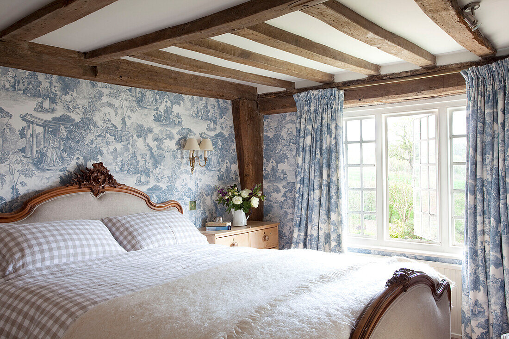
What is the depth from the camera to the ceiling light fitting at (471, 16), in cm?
233.0
